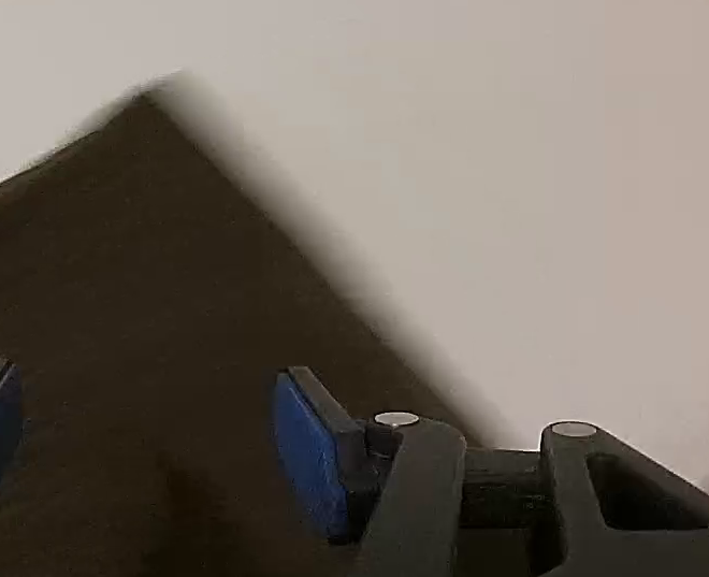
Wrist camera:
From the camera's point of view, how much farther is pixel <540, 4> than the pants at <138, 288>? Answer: approx. 87mm
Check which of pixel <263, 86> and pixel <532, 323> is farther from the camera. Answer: pixel <263, 86>
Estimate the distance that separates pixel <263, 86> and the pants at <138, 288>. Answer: approx. 110mm
